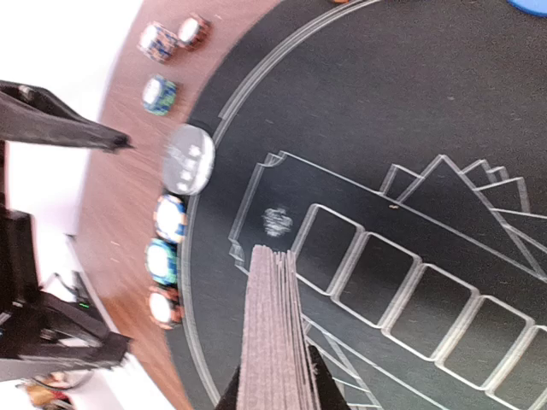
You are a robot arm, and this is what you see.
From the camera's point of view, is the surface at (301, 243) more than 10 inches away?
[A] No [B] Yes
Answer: [A] No
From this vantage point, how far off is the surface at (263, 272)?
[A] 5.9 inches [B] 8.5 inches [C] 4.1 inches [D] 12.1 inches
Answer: [C] 4.1 inches
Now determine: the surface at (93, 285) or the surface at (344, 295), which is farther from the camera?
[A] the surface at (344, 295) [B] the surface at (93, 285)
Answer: [B] the surface at (93, 285)
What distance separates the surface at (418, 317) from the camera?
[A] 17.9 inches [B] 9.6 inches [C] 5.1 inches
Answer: [C] 5.1 inches
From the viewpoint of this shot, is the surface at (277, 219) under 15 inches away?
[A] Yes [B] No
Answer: [A] Yes
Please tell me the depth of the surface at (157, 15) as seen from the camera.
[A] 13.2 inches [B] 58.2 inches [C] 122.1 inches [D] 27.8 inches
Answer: [A] 13.2 inches
